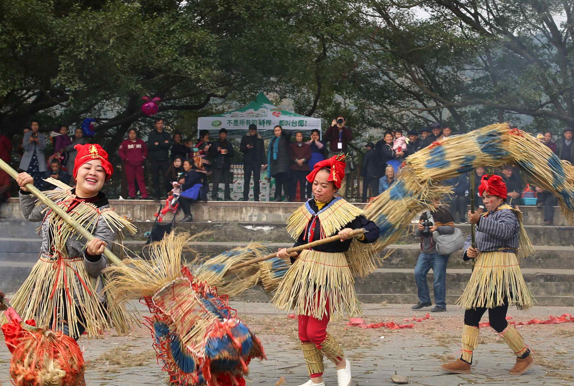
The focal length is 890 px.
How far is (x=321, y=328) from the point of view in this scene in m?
6.56

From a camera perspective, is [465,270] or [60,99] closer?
[465,270]

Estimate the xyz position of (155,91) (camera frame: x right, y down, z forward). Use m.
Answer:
(-3.07, -2.36, 21.21)

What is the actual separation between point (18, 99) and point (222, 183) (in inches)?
197

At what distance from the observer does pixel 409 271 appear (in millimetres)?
13556

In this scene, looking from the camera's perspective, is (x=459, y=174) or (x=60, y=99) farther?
(x=60, y=99)

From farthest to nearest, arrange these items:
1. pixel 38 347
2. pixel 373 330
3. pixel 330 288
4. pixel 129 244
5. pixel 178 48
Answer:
pixel 178 48
pixel 129 244
pixel 373 330
pixel 330 288
pixel 38 347

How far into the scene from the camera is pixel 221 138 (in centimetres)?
1786

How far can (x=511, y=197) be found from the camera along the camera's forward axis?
54.0ft

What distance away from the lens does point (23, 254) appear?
48.9 feet

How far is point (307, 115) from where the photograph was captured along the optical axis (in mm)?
23219

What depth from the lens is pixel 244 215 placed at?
53.2 feet

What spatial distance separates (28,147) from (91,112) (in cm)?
608

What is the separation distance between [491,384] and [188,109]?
56.9ft

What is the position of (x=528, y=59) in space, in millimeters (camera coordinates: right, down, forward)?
(5637, -3112, 20604)

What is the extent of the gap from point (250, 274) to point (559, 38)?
1532 centimetres

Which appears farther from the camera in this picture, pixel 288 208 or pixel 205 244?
pixel 288 208

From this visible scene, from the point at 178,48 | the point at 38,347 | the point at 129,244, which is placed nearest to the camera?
the point at 38,347

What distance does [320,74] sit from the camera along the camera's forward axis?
21.9 m

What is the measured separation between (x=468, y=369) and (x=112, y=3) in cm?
1280

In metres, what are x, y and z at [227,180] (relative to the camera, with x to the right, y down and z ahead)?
(-1.20, -0.24, 18.28)

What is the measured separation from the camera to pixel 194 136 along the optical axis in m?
24.1

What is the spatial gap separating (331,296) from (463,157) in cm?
152
